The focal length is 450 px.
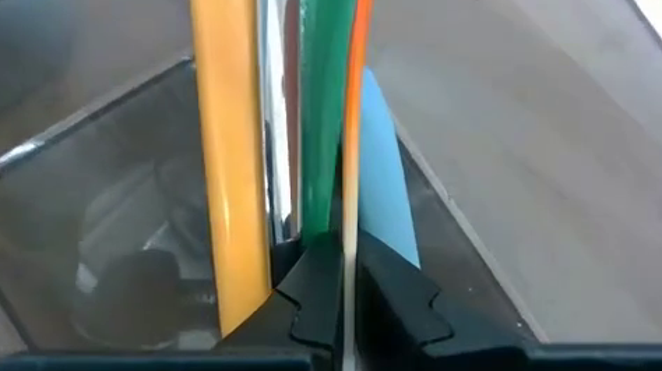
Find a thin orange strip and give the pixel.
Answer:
[358, 71]

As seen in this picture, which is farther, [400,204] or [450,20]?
[450,20]

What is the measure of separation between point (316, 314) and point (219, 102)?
51 millimetres

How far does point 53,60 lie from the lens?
12.8 centimetres

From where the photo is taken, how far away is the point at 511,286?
5.32 inches

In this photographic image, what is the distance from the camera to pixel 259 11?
9.6 cm

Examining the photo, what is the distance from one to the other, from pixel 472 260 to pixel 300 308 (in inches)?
3.17

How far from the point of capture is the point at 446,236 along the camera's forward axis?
13.5 centimetres

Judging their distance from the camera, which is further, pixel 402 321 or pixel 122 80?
pixel 122 80

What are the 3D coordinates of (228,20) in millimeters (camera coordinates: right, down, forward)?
(-22, -35, 95)

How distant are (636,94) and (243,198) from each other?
0.428 feet

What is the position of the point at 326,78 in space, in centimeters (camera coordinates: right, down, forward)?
(-0.1, -2.4, 10.2)

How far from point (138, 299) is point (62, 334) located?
23 millimetres

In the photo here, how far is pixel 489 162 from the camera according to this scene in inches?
5.50

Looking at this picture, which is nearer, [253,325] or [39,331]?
[253,325]

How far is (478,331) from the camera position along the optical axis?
63 millimetres

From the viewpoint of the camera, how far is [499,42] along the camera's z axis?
14.5 centimetres

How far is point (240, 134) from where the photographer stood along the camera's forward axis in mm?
96
